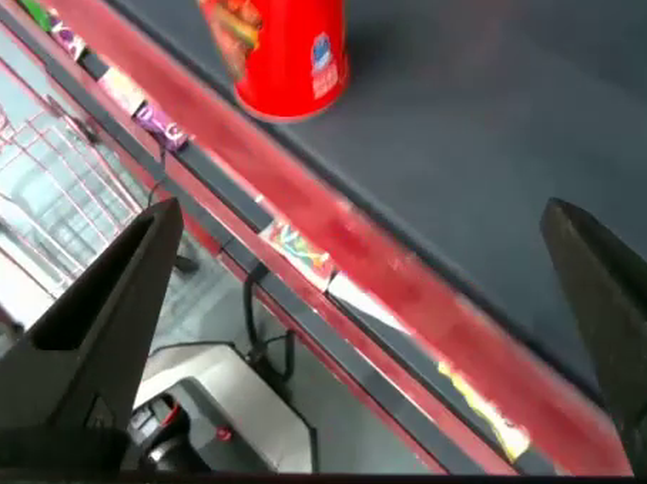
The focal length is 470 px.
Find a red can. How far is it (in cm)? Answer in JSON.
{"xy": [272, 12], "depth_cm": 18.4}
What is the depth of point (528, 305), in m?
0.202
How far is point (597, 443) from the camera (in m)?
0.184
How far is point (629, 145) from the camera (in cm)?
22.8
